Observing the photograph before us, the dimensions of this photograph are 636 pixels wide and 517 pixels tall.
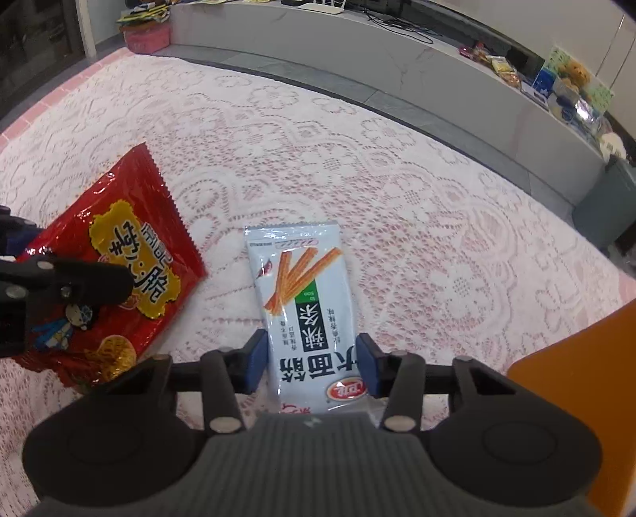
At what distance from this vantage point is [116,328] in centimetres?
12.1

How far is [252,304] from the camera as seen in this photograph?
0.571ft

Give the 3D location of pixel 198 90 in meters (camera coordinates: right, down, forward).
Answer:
(-0.139, -0.218, 0.298)

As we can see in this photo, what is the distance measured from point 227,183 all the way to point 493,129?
1.246 meters

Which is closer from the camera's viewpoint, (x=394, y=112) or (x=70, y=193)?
(x=70, y=193)

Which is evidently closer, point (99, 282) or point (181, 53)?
point (99, 282)

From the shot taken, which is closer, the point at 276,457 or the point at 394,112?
the point at 276,457

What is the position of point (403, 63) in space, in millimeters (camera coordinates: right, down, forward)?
(374, -850, 977)

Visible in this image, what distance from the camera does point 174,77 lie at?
12.50 inches

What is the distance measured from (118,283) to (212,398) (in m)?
0.076

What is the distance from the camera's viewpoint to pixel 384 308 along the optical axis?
0.183 meters

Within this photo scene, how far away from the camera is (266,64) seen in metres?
1.193

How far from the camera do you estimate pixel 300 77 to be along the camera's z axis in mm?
1136

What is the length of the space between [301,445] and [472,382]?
5.0cm

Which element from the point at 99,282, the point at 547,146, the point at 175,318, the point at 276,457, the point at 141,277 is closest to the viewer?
the point at 276,457

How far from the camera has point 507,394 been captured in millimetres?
63

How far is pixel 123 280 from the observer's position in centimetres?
11.1

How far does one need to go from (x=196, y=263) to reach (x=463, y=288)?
0.596ft

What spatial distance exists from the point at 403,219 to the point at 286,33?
4.502 ft

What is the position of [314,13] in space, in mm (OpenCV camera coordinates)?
(5, -1108, 941)

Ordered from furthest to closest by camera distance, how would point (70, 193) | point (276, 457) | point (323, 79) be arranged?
point (323, 79) → point (70, 193) → point (276, 457)

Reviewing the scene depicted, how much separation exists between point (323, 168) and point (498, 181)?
19.8cm

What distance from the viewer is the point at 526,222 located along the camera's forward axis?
24.8 cm
